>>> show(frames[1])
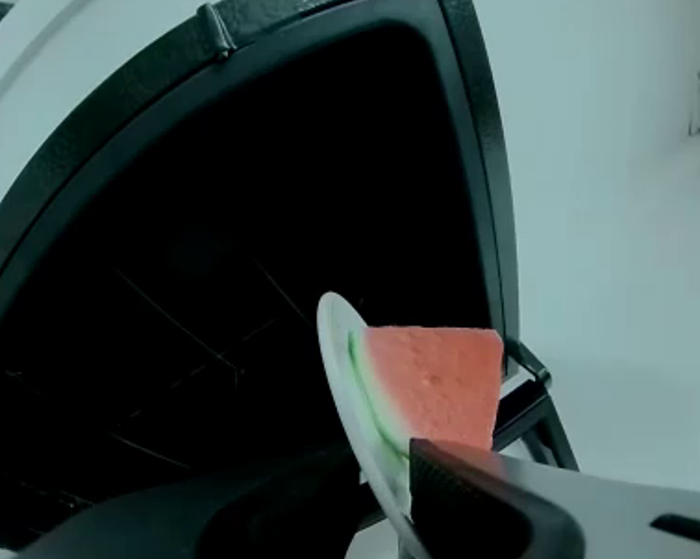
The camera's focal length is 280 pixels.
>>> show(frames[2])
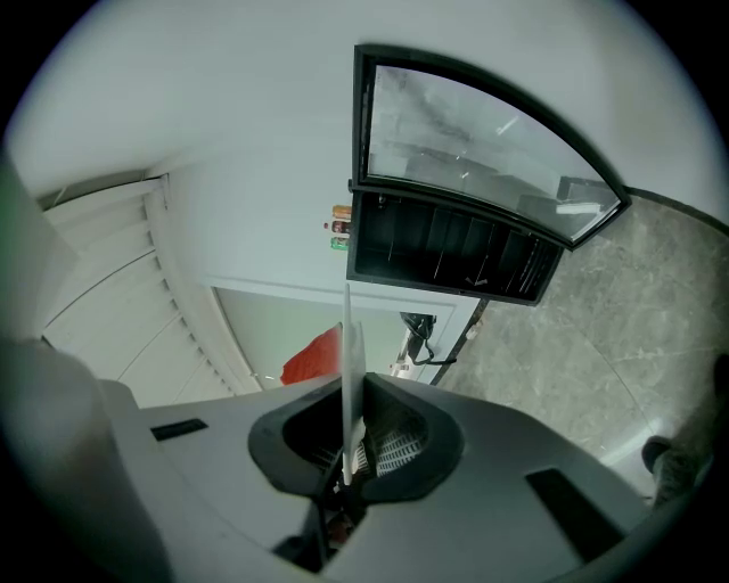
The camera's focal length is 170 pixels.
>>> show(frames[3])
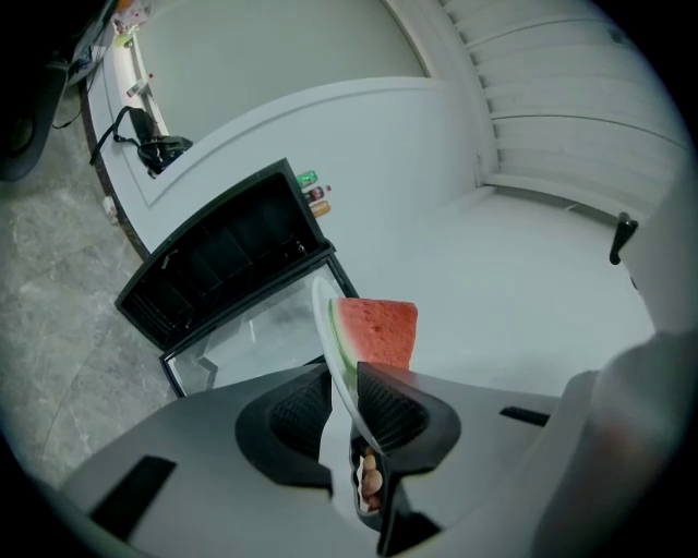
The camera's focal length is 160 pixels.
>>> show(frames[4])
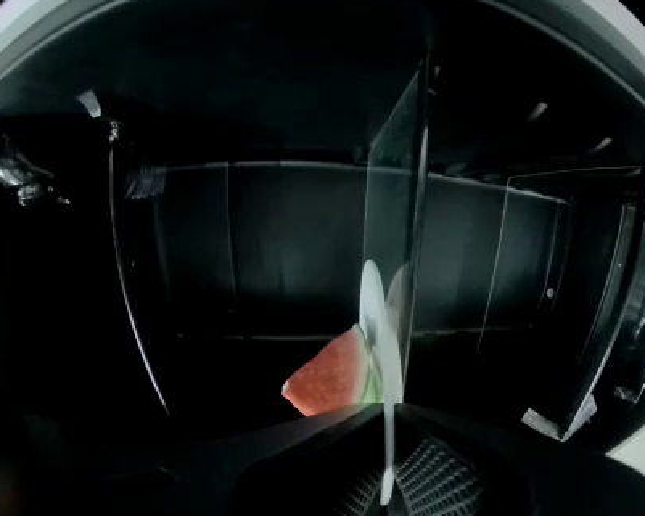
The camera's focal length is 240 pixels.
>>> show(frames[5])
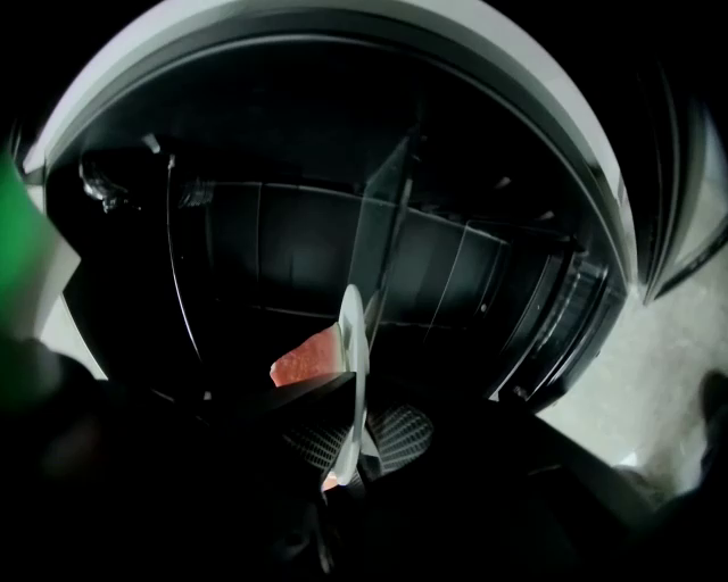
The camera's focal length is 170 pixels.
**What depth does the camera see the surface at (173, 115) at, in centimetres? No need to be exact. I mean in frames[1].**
The surface at (173, 115) has a depth from the camera of 11 centimetres.

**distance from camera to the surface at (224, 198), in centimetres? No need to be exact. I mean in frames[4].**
The surface at (224, 198) is at a depth of 36 centimetres.

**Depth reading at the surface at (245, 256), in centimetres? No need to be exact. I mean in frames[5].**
From the lens, the surface at (245, 256) is about 31 centimetres away.

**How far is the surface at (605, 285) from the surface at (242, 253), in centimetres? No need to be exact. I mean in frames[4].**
The surface at (242, 253) lies at a distance from the surface at (605, 285) of about 57 centimetres.

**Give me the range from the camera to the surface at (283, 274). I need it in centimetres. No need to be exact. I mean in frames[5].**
The surface at (283, 274) is at a depth of 34 centimetres.

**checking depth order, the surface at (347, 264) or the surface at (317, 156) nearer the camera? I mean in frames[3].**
Weighing the surface at (347, 264) against the surface at (317, 156) for camera distance, the nearer is the surface at (317, 156).

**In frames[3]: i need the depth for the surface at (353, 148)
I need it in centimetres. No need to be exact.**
The surface at (353, 148) has a depth from the camera of 86 centimetres.

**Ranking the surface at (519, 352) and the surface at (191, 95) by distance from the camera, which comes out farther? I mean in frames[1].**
Measured from the camera, the farther of the surface at (519, 352) and the surface at (191, 95) is the surface at (519, 352).

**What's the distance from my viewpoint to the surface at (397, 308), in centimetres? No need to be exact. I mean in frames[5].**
The surface at (397, 308) lies at roughly 40 centimetres from the camera.

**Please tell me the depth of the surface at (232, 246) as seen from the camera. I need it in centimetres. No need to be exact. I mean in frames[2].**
The photo places the surface at (232, 246) at a depth of 111 centimetres.

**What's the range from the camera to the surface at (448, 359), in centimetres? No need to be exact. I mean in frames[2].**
The estimated depth of the surface at (448, 359) from the camera is 158 centimetres.

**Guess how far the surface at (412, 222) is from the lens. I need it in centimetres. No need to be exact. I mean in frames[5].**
The distance from the camera to the surface at (412, 222) comes out to 32 centimetres.

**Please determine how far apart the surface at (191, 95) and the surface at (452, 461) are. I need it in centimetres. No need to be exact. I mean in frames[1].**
The distance from the surface at (191, 95) to the surface at (452, 461) is 17 centimetres.

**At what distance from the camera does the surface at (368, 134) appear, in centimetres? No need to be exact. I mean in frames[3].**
The surface at (368, 134) lies at roughly 84 centimetres from the camera.

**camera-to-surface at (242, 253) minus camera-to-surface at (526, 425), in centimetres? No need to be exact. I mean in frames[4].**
Compared with the surface at (526, 425), the surface at (242, 253) is farther from the lens by 20 centimetres.

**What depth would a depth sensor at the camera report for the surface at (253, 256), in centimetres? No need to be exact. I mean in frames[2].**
The estimated depth of the surface at (253, 256) from the camera is 115 centimetres.

